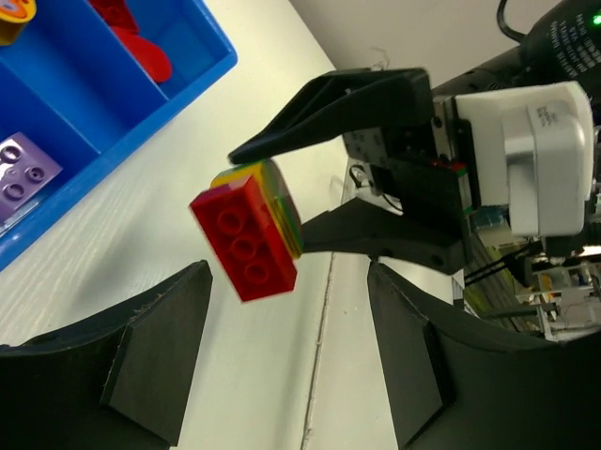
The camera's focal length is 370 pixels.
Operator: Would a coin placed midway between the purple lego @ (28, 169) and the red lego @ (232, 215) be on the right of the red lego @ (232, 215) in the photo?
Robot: No
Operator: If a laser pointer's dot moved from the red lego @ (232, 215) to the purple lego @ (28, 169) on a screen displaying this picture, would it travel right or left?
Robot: Left
